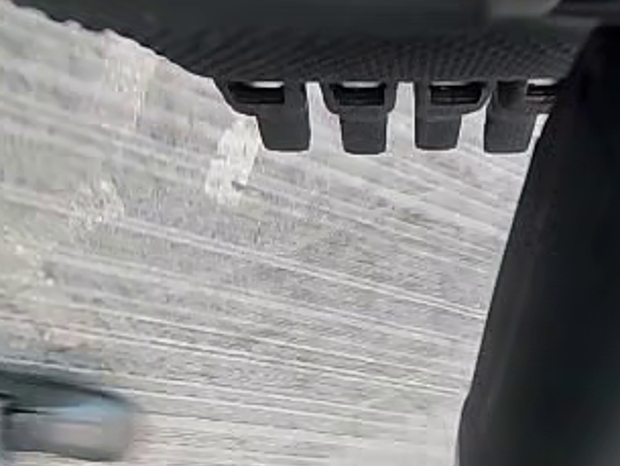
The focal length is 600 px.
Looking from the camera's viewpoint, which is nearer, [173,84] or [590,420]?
[590,420]

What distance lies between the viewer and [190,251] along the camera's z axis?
2.126 ft

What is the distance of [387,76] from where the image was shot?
8.0 cm

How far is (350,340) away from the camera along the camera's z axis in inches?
29.28

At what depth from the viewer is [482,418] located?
71mm

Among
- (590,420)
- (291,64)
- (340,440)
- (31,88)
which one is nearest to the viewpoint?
(590,420)

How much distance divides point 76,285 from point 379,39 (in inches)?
23.66

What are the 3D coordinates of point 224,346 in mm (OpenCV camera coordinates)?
(-92, 126, 683)

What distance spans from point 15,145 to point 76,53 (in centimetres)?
9.7

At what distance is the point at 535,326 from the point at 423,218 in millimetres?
703

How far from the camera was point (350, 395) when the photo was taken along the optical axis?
2.493 feet

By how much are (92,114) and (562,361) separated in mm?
592

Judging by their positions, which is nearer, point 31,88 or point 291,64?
point 291,64

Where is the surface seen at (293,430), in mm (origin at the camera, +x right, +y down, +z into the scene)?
(-18, 241, 739)

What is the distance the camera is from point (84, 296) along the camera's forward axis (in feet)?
2.034

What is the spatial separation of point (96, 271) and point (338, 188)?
0.874 ft

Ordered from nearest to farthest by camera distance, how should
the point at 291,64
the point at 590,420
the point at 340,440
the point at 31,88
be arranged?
the point at 590,420
the point at 291,64
the point at 31,88
the point at 340,440

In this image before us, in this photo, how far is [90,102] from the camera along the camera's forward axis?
588mm

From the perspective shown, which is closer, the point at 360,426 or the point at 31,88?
the point at 31,88

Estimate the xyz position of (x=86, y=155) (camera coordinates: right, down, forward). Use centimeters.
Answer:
(-20.3, -7.1, 59.6)

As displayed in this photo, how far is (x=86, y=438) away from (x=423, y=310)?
41.1cm

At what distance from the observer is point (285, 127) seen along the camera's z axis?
0.474ft

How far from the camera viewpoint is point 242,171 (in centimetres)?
65.2
